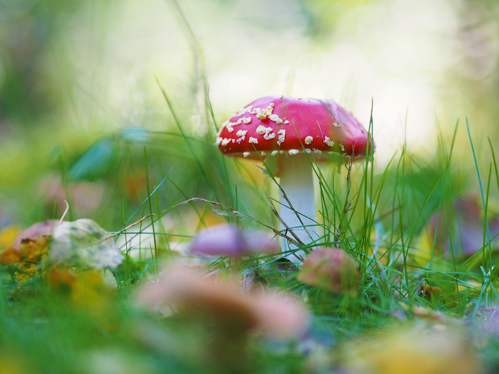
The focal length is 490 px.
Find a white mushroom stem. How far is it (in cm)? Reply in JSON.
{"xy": [299, 202], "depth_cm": 34.5}
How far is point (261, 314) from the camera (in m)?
0.188
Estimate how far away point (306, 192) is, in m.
0.346
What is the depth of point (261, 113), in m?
0.302
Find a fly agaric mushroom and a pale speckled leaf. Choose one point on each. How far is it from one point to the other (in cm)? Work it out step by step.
Fly agaric mushroom: pixel (295, 149), depth ≈ 29.8 cm
Pale speckled leaf: pixel (84, 245), depth ≈ 25.4 cm
Gap in the image plane ≈ 12.5 cm
Depth gap = 29.8 − 25.4 = 4.4 cm
Distance = √(gap in the image plane² + depth gap²) = √(12.5² + 4.4²) = 13.3 cm
